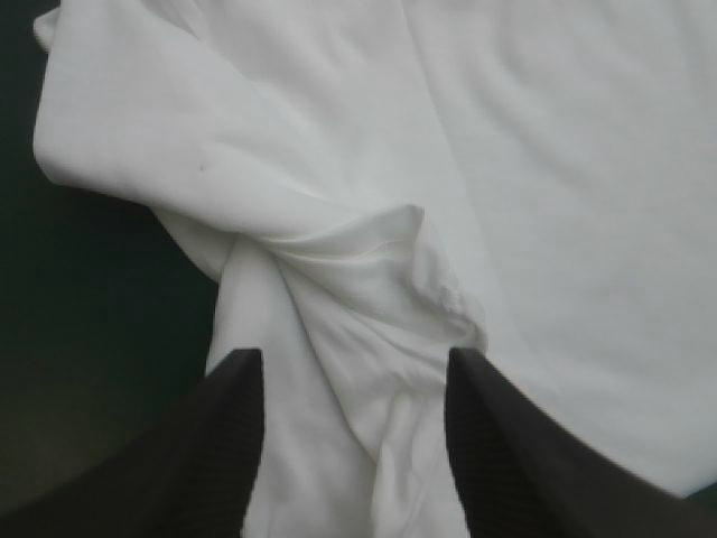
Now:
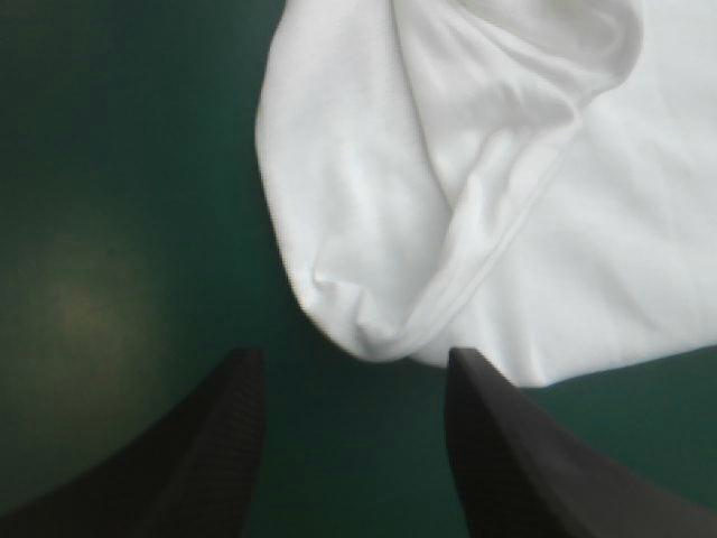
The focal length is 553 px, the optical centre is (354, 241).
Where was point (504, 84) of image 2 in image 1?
[394, 372]
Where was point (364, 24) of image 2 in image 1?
[280, 330]
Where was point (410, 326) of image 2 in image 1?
out of view
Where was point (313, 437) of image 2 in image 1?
out of view
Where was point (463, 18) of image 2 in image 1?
[354, 321]
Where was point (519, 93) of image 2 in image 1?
[406, 373]
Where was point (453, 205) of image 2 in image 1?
[374, 463]
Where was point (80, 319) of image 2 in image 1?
out of view
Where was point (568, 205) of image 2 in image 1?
hidden
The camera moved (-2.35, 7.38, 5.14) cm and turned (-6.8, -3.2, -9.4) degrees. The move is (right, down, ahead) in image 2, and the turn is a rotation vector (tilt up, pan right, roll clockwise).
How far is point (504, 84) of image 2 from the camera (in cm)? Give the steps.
Match in image 1: (394, 372)
Lens distortion: small
Without the rotation = (394, 372) rotated by (6.8, 3.2, 9.4) degrees = (408, 312)
Shift in y = 312 − 84 = 228 px
Pixels from centre = 312 − 241 = 71 px
Depth = (focal length × move down − pixels from centre × move ahead) / shift = (553 × 7.38 − 71 × 5.14) / 228 = (4081.14 − 364.94) / 228 = 3716.2 / 228 = 16.3 cm
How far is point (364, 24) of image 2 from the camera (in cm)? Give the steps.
Match in image 1: (280, 330)
Lens distortion: small
Without the rotation = (280, 330) rotated by (6.8, 3.2, 9.4) degrees = (304, 253)
Shift in y = 253 − 24 = 229 px
Pixels from centre = 253 − 241 = 12 px
Depth = (focal length × move down − pixels from centre × move ahead) / shift = (553 × 7.38 − 12 × 5.14) / 229 = (4081.14 − 61.68) / 229 = 4019.46 / 229 = 17.6 cm
